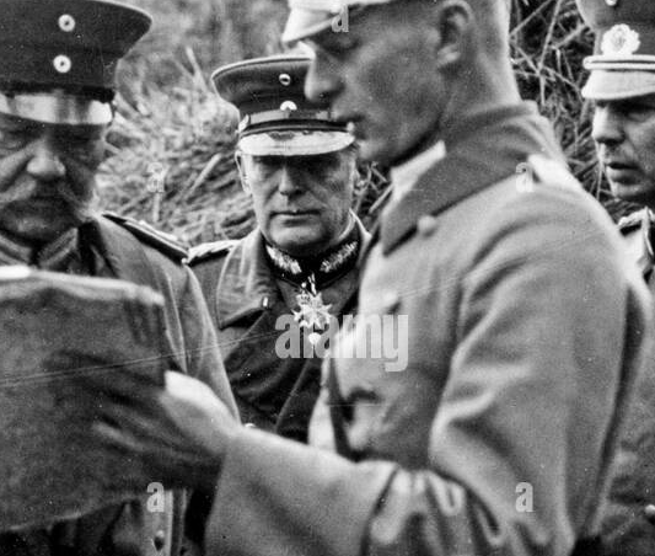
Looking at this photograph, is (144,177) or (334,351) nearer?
(334,351)

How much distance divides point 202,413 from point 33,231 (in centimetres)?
84

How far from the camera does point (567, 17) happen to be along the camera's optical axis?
15.6 feet

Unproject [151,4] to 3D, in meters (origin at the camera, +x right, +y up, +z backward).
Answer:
(-0.57, 0.88, -6.20)

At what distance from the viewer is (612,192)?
340 centimetres

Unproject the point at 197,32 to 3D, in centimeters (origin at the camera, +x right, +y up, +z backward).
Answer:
(-42, 78, -615)

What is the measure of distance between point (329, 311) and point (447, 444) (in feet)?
6.42

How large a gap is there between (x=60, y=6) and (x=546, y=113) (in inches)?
76.3

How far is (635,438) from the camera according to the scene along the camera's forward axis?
328cm

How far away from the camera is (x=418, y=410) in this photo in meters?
2.34

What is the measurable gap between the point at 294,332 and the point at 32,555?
4.18 feet

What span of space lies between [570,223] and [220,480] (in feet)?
1.74

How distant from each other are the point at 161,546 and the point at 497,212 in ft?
3.27

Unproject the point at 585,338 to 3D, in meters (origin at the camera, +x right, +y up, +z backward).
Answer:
(0.31, -0.07, -2.25)

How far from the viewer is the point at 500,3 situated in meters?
2.51

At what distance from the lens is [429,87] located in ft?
8.05

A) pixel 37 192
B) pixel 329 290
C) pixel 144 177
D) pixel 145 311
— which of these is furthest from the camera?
pixel 144 177

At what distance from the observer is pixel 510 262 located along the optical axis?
2.28 m

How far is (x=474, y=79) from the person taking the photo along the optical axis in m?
2.47

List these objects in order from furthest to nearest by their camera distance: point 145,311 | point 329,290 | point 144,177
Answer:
point 144,177 → point 329,290 → point 145,311

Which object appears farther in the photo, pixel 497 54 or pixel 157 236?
pixel 157 236

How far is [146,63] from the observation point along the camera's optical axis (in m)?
6.14

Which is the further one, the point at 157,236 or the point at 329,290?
the point at 329,290
